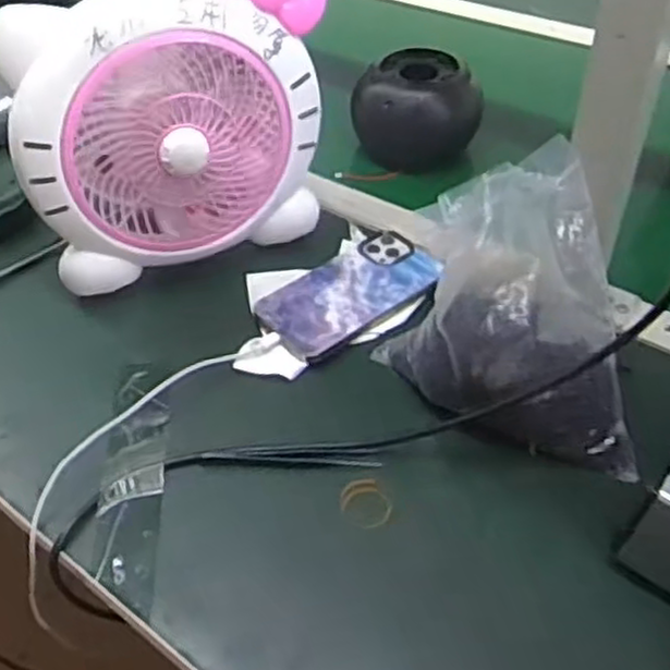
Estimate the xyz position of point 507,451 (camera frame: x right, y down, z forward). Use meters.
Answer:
(0.118, 0.079, 0.603)

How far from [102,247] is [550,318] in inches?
13.99

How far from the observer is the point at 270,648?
511 mm

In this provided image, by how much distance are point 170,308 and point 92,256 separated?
3.51 inches

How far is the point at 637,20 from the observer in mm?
511

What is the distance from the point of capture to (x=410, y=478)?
0.587m

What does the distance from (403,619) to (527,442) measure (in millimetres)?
153

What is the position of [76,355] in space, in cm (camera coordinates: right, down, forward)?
(-23.5, 1.9, 71.9)

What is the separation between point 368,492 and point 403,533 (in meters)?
0.034

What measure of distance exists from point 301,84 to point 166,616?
413 mm

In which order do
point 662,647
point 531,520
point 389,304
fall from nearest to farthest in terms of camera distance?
point 662,647, point 531,520, point 389,304

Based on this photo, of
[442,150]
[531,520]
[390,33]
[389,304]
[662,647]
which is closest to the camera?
[662,647]

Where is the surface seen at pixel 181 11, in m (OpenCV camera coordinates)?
(-0.115, -0.244, 0.575)

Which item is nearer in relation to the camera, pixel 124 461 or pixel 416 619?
pixel 416 619

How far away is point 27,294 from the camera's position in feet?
2.361

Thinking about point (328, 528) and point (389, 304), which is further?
point (389, 304)

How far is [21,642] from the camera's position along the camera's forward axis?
1167 mm

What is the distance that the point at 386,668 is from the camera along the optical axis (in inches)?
20.17

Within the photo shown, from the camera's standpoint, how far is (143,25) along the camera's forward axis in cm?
57.3

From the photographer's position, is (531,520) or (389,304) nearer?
(531,520)

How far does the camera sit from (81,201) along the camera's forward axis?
0.623m

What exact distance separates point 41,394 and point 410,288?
338mm

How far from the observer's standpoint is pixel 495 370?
572mm
